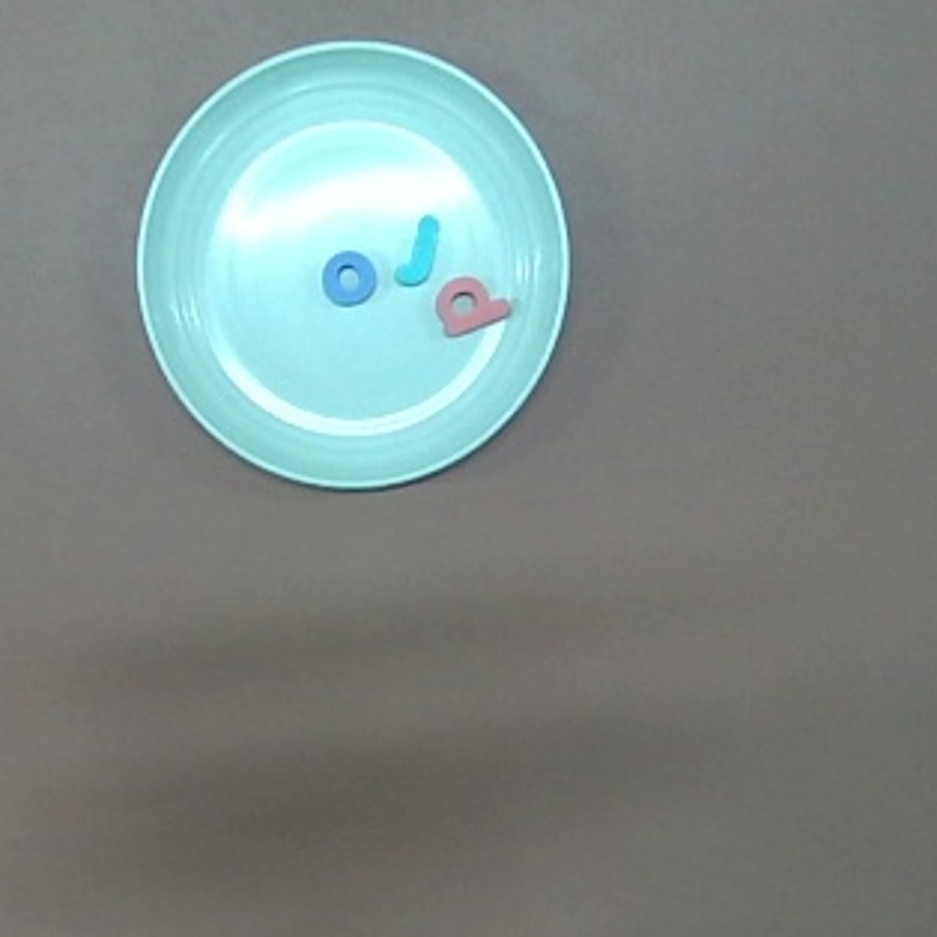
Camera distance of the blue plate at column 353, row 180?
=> ~53.7 cm.
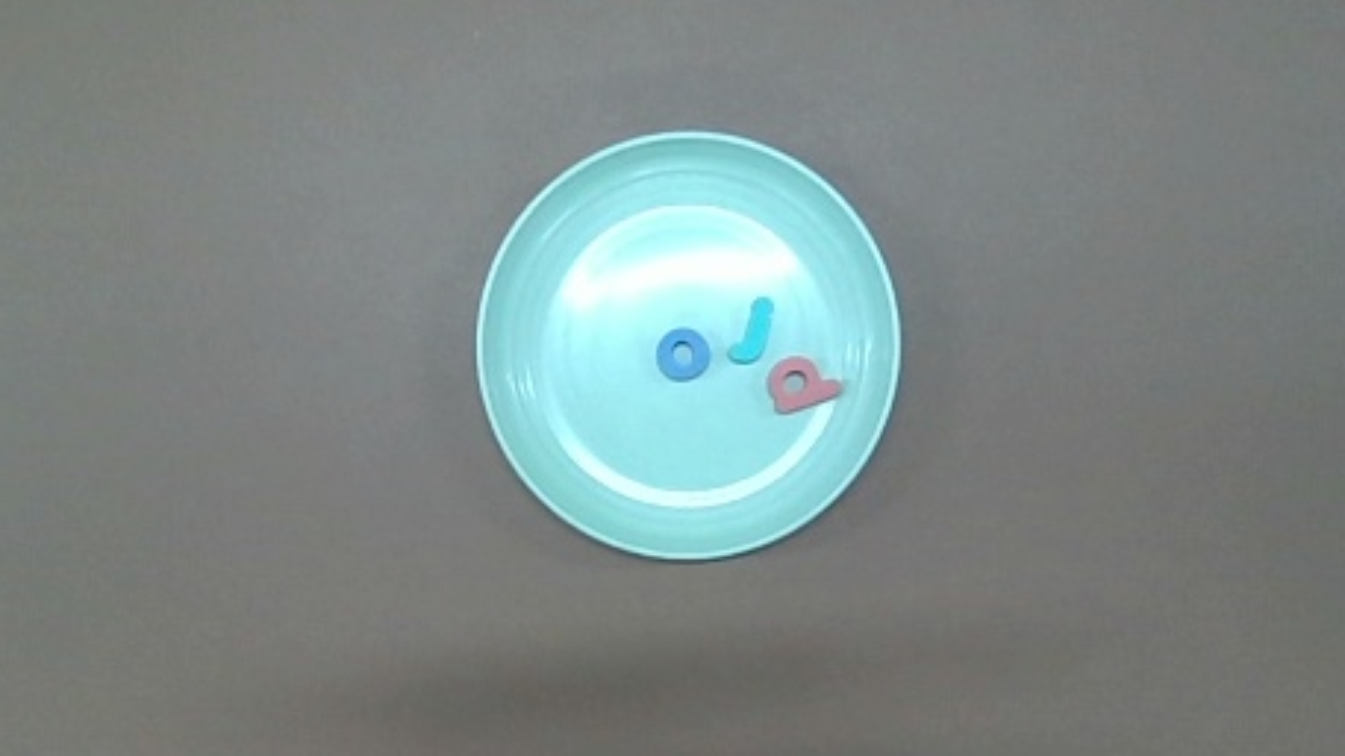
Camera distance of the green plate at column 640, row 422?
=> ~55.6 cm.
